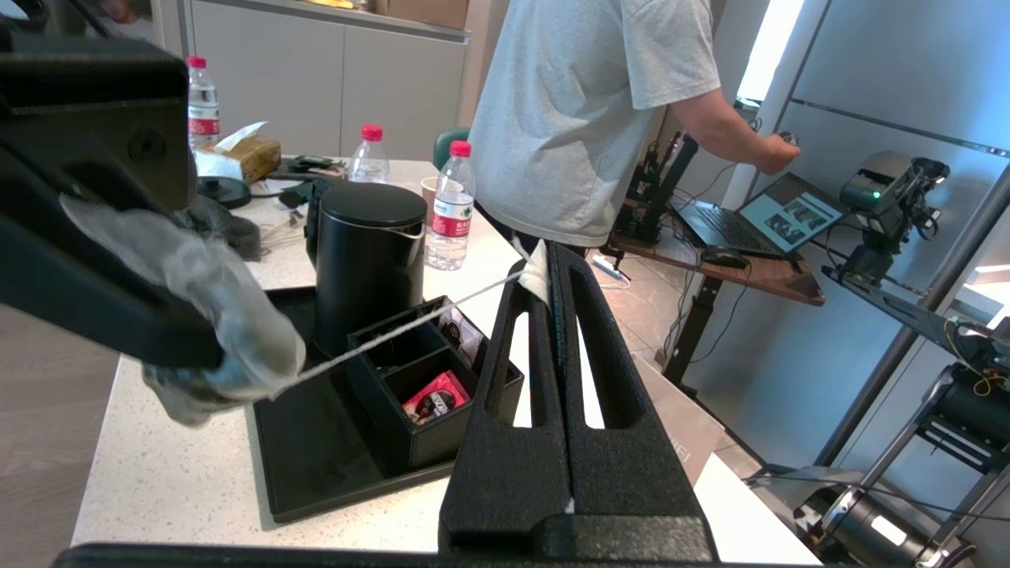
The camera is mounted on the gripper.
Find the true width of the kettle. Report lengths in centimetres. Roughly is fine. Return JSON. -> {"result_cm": 12}
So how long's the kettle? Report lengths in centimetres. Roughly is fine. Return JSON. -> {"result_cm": 17}
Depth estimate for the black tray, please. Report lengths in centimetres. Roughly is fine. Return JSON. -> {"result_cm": 48}
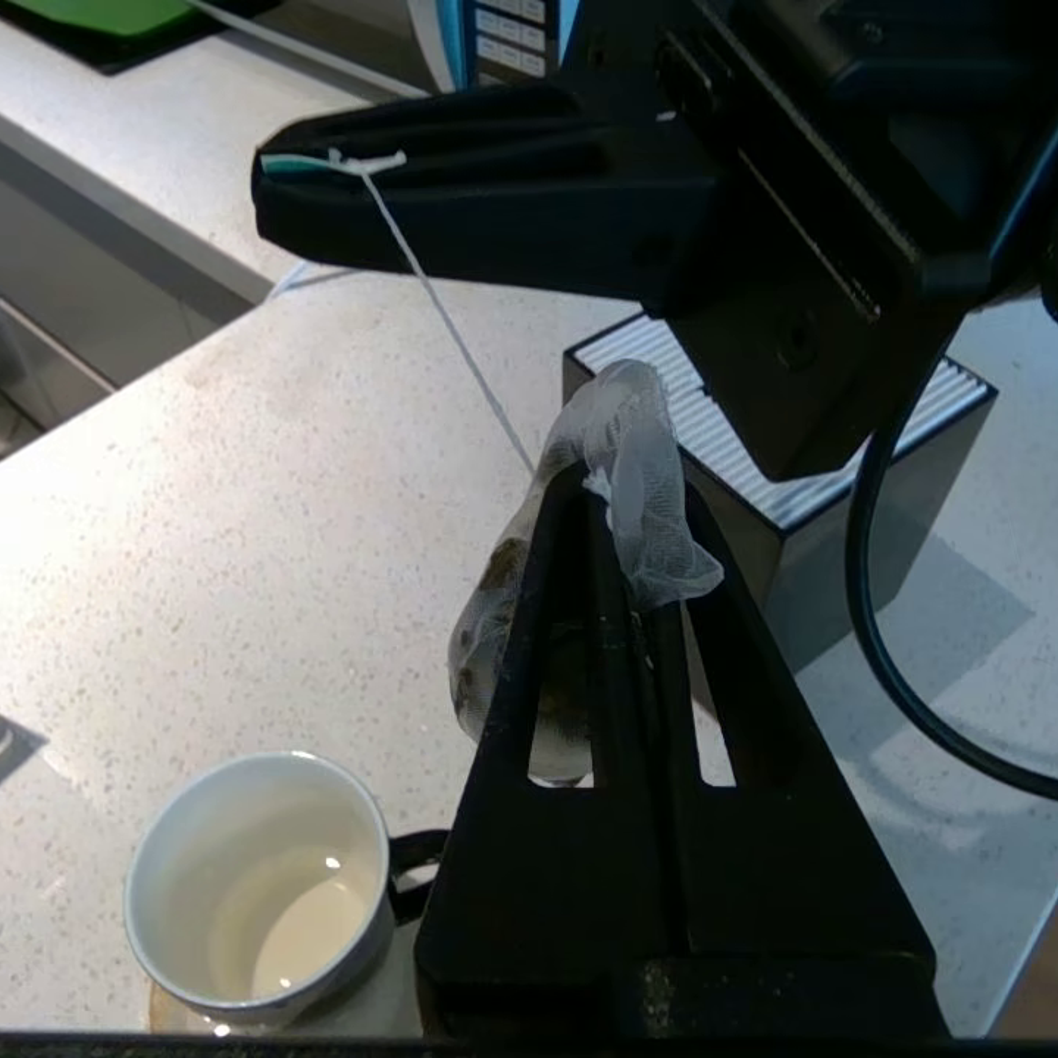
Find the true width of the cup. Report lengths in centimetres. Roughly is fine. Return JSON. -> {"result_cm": 9}
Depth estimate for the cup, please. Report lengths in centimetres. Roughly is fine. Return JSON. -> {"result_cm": 36}
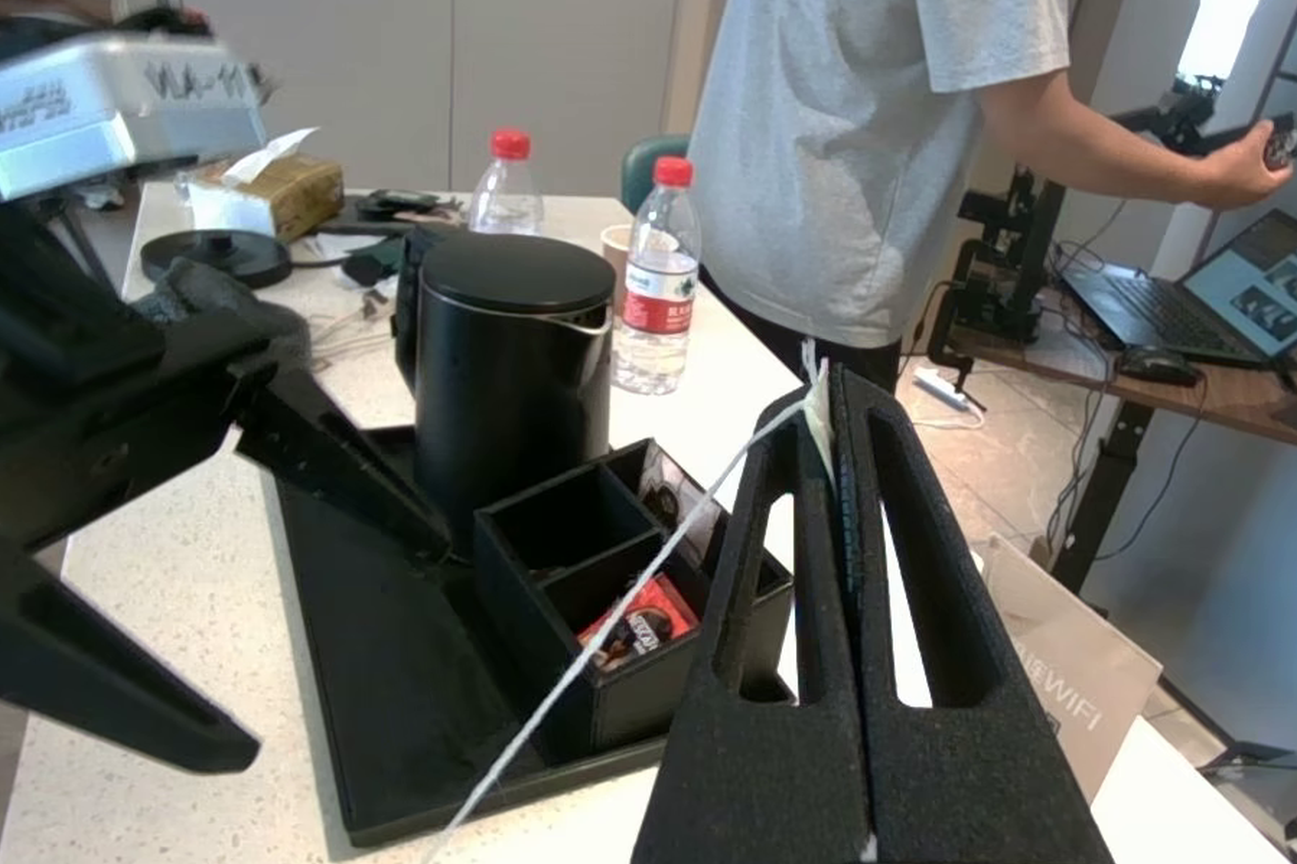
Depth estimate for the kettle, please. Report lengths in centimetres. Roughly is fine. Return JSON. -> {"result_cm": 55}
